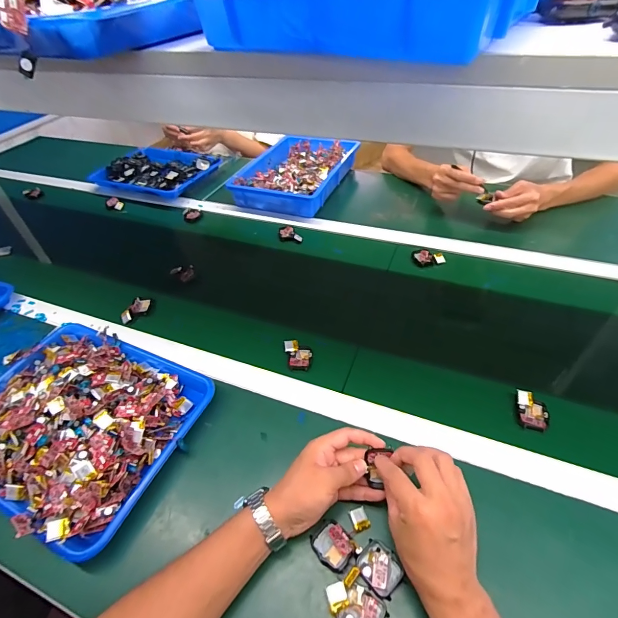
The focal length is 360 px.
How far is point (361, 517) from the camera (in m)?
0.412
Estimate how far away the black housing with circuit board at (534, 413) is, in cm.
48.7
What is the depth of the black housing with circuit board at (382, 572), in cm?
38.0
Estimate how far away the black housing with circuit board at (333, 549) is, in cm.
39.4
